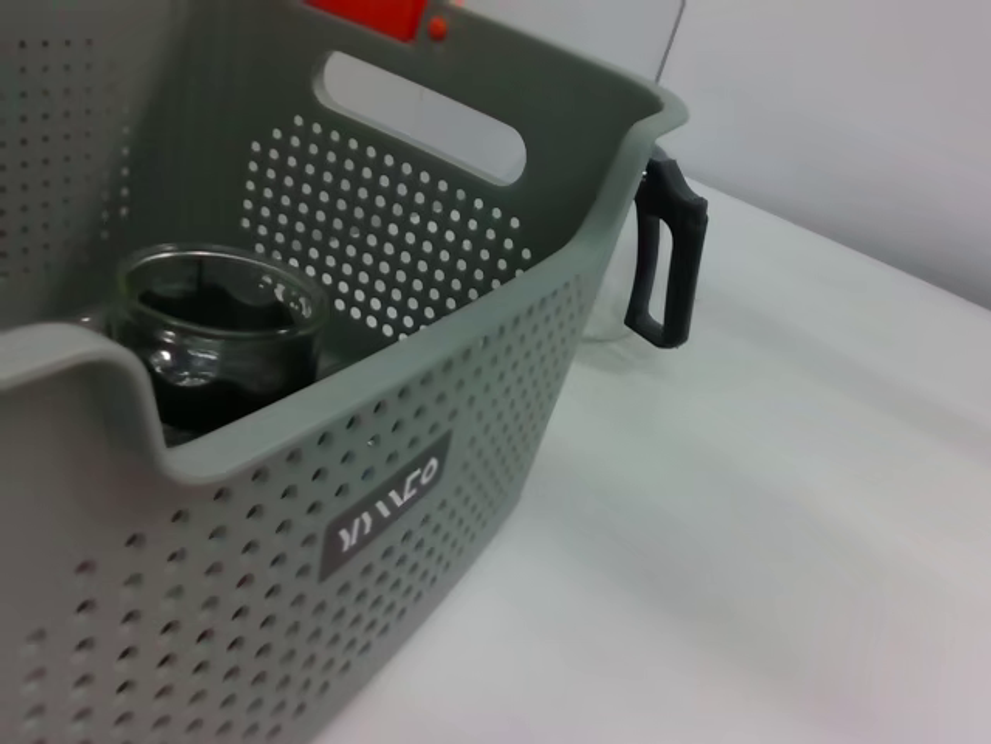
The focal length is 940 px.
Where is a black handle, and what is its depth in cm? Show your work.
Pixel: (666, 197)
Endpoints: (660, 346), (675, 162)
Size in the image = √((675 − 660)² + (346 − 162)²) = 185 px
Real size ≈ 10.8 cm
Distance = focal length × real size ÷ size in the image = 940 × 10.8 ÷ 185 = 54.9 cm
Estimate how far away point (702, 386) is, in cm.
58.5
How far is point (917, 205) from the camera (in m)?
0.866
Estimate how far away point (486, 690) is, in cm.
34.6
